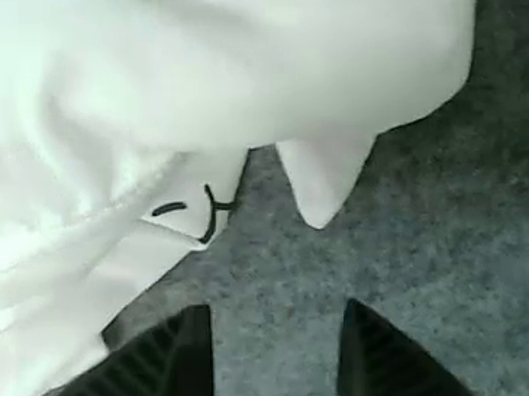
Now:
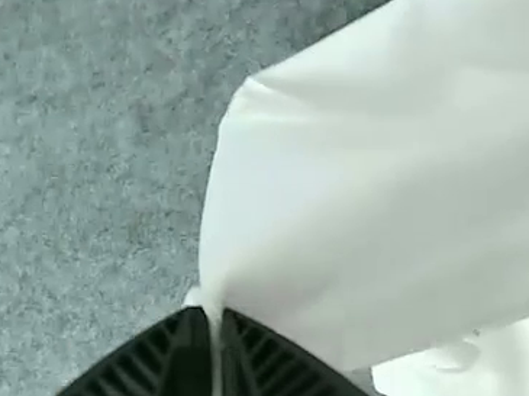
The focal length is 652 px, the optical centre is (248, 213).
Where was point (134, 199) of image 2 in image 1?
hidden
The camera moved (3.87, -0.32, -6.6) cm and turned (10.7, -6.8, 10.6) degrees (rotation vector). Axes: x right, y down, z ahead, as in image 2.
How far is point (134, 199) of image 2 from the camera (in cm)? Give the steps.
Same point in image 1: hidden, so can't triangulate
Estimated depth ~ 27.5 cm
